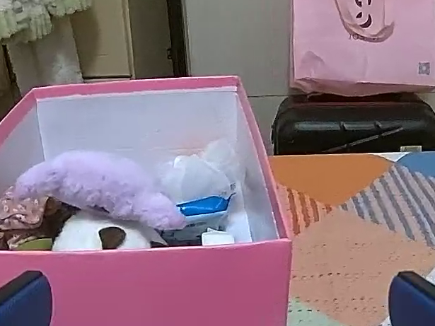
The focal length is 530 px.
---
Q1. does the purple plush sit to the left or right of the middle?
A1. left

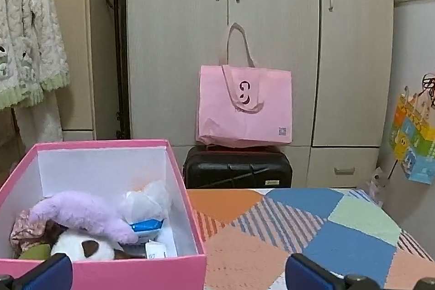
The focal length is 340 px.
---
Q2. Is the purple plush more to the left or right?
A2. left

